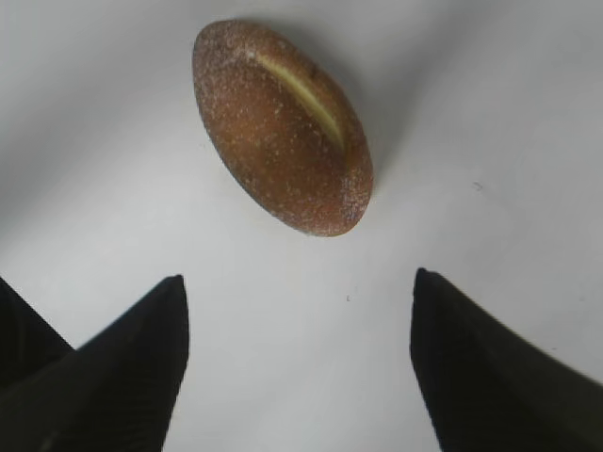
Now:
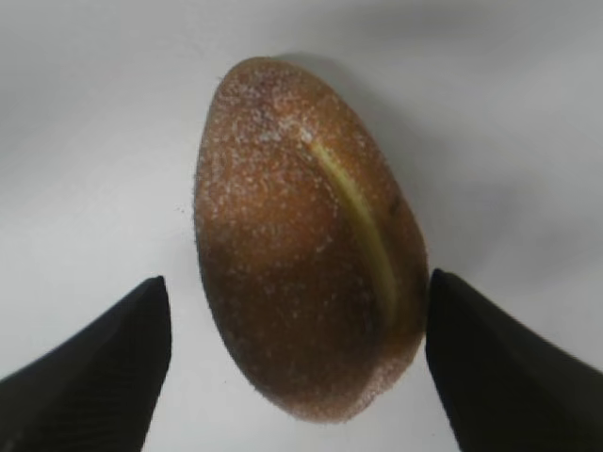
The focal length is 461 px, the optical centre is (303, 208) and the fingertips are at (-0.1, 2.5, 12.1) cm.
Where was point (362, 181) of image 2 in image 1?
[289, 66]
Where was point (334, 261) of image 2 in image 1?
[288, 116]
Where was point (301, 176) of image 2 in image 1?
[253, 75]
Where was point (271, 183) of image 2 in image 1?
[237, 84]
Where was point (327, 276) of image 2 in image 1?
[287, 125]
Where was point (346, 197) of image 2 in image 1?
[284, 79]
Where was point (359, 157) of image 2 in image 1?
[283, 54]
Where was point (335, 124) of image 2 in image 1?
[265, 41]
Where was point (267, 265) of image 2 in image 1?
[251, 130]
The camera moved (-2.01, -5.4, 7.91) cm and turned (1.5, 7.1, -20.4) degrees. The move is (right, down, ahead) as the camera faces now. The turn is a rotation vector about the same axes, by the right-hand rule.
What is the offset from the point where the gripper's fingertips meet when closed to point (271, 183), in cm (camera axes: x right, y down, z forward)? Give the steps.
In image 1: (237, 84)
Lens distortion: small
Without the rotation = (237, 84) rotated by (-1.5, -7.1, 20.4) degrees = (226, 69)
Parallax in y = 69 - 183 = -114 px
Pixels from centre = 69 - 208 = -139 px
Depth = (focal length * move down - pixels from centre * move ahead) / parallax = (461 * (-5.4) - (-139) * 7.91) / (-114) = (-2489.4 - (-1099.49)) / (-114) = -1389.91 / (-114) = 12.2 cm
Right of the camera = (x - centre x) * depth / focal length = (271 - 303) * 12.2 / 461 = -0.8 cm
Down from the camera = (y - centre y) * depth / focal length = (183 - 208) * 12.2 / 461 = -0.7 cm
Offset = (right, down, depth) - fingertips = (-0.8, -0.7, 12.2) - (-0.1, 2.5, 12.1) = (-0.7, -3.2, 0.1) cm
Would the fingertips close on that exact spot? no
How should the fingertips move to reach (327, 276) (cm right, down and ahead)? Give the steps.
In image 1: (287, 125)
Lens distortion: small
Without the rotation = (287, 125) rotated by (-1.5, -7.1, 20.4) degrees = (259, 126)
Parallax in y = 126 - 276 = -150 px
Pixels from centre = 126 - 208 = -82 px
Depth = (focal length * move down - pixels from centre * move ahead) / parallax = (461 * (-5.4) - (-82) * 7.91) / (-150) = (-2489.4 - (-648.62)) / (-150) = -1840.78 / (-150) = 12.3 cm
Right of the camera = (x - centre x) * depth / focal length = (327 - 303) * 12.3 / 461 = 0.6 cm
Down from the camera = (y - centre y) * depth / focal length = (276 - 208) * 12.3 / 461 = 1.8 cm
Offset = (right, down, depth) - fingertips = (0.6, 1.8, 12.3) - (-0.1, 2.5, 12.1) = (0.7, -0.7, 0.2) cm
Would the fingertips close on that exact spot? yes
